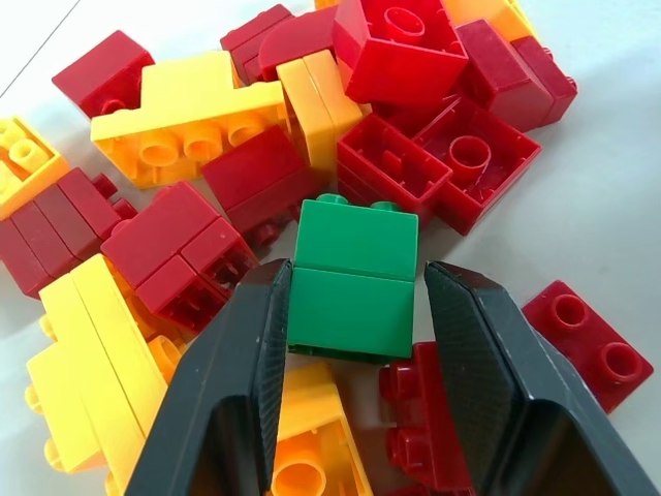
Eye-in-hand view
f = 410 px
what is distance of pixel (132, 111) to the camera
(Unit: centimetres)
Depth: 12.5 centimeters.
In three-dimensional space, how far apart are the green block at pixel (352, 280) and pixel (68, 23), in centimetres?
Estimated: 20.9 centimeters.
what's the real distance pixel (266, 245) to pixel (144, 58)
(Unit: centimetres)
Just about 8.0 centimeters.
